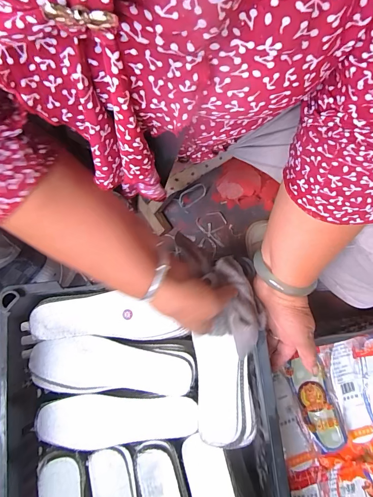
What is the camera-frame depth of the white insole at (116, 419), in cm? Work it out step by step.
Opposite edges: (34, 424), (197, 424)
Physical span across the line of sight ≈ 22.7 cm
Span in the image = 197 - 34 = 163 px
Focal length ≈ 320 px
Distance from the camera = focal length * physical span / span in the image = 320 * 22.7 / 163 = 44.6 cm
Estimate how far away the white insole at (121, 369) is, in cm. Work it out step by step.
Opposite edges: (28, 364), (195, 367)
Physical span across the line of sight ≈ 23.8 cm
Span in the image = sqrt((195 - 28)^2 + (367 - 364)^2) = 167 px
Distance from the camera = focal length * physical span / span in the image = 320 * 23.8 / 167 = 45.6 cm
